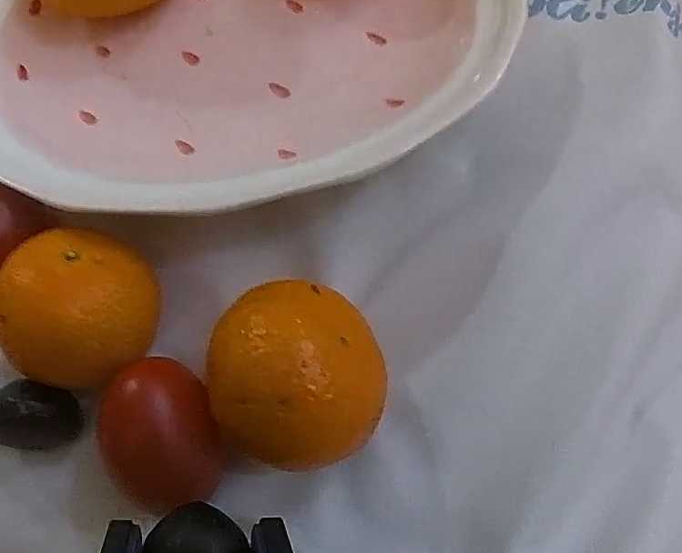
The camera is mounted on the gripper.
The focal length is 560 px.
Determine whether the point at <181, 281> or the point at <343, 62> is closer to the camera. point at <181, 281>
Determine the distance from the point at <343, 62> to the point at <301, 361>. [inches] 4.4
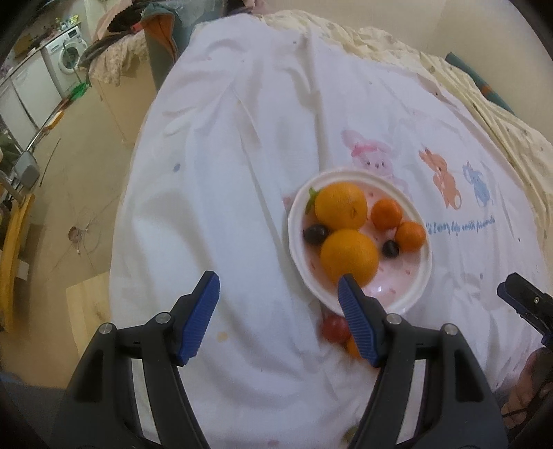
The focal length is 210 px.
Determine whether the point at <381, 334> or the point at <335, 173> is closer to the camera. point at <381, 334>
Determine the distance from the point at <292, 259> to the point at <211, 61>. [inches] 14.7
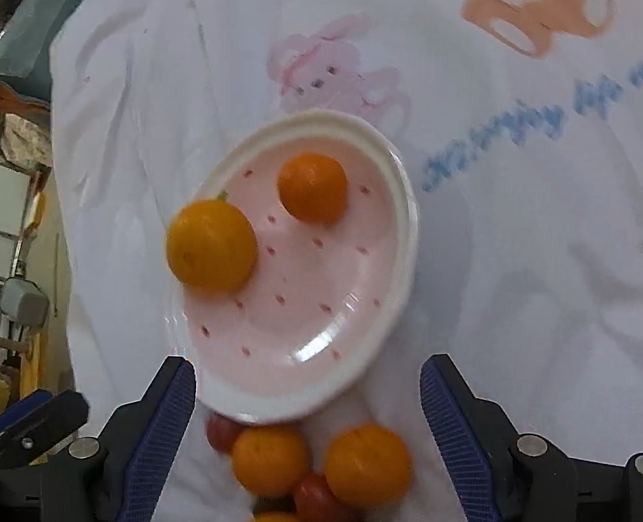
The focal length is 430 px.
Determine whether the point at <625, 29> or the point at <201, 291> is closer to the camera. point at <625, 29>
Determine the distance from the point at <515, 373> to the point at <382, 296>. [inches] 3.2
